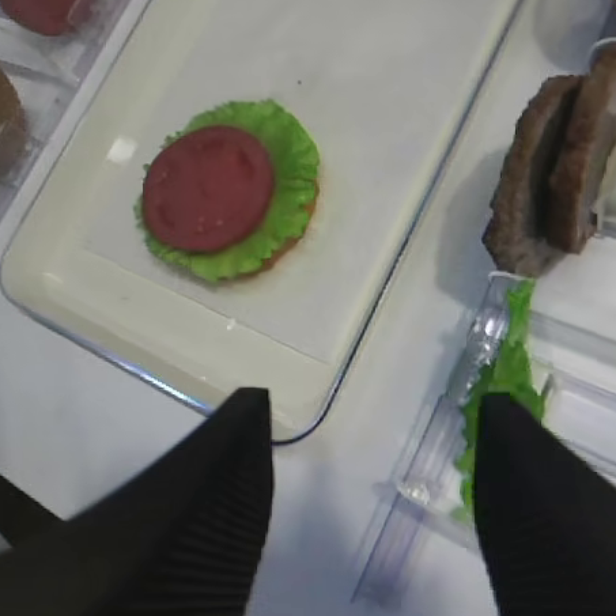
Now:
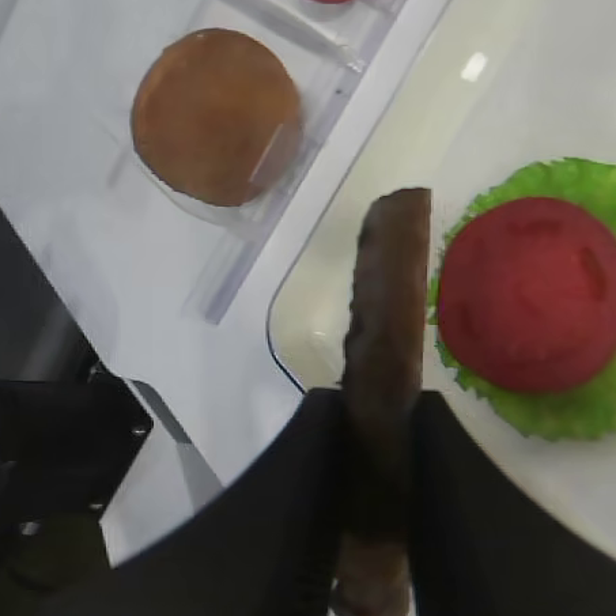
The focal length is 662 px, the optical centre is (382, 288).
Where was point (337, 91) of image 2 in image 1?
[56, 101]
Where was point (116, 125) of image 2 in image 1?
out of view
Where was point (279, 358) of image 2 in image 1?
[11, 297]
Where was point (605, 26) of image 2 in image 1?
[246, 35]
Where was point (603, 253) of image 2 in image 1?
[250, 150]
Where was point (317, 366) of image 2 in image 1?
[49, 304]
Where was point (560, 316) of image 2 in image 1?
[228, 195]
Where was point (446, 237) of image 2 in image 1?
[146, 166]
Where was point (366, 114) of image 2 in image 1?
[81, 113]
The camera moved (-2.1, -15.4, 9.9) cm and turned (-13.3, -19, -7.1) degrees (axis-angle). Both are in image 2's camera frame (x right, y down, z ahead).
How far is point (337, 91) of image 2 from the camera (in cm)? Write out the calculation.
Same point in image 1: (56, 101)
Lens distortion: small
Corrected for the turn = (56, 101) rotated by (13.3, 19, 7.1) degrees = (314, -79)
Shift in y = -79 - 91 = -170 px
Pixels from centre = -79 - 288 = -367 px
Depth = (focal length · move down - pixels from centre · move ahead) / shift = (662 · (-15.4) - (-367) · 9.9) / (-170) = (-10194.8 - (-3633.3)) / (-170) = -6561.5 / (-170) = 38.6 cm
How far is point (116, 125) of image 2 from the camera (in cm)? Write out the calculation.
Same point in image 1: out of view, so can't triangulate
Depth ≈ 53.2 cm
